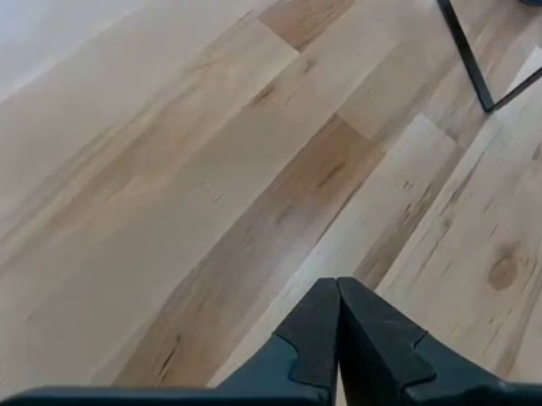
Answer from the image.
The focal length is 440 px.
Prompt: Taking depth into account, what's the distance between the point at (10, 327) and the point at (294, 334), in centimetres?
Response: 18.9

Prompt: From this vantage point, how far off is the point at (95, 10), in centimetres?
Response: 27.8

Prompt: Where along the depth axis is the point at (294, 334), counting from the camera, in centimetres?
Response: 7.2

